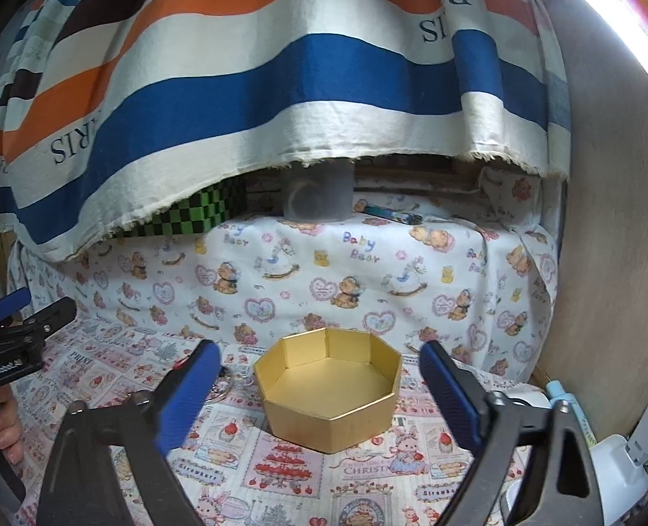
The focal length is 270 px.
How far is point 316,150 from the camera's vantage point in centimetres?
18.3

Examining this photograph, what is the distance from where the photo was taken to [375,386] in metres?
0.226

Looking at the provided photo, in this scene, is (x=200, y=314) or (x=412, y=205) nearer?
(x=200, y=314)

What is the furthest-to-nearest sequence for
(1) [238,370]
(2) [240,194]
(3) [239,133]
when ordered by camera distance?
(2) [240,194], (1) [238,370], (3) [239,133]

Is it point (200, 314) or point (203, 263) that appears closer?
point (203, 263)

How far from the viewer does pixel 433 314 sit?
26.6 centimetres

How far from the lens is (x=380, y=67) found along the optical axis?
7.16 inches

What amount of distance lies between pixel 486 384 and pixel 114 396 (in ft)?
1.286

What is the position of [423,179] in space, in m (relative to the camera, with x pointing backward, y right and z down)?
(-0.346, 0.142, -0.119)

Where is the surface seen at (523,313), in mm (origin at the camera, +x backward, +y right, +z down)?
(-262, 252, 63)

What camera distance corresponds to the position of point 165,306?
29.5 cm

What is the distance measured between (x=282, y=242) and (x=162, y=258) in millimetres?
153

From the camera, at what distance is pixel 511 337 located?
10.77 inches

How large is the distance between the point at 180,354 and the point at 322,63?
327mm

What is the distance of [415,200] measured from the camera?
13.34 inches

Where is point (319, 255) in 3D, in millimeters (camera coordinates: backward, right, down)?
(-260, -4, -7)

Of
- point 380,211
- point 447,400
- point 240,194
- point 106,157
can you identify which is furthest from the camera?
point 240,194

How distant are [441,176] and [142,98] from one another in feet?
1.272

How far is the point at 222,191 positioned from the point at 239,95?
0.110 metres

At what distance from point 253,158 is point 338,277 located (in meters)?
0.145

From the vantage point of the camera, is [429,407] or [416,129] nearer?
[429,407]

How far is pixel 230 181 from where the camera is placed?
0.970 feet

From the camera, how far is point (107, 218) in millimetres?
182
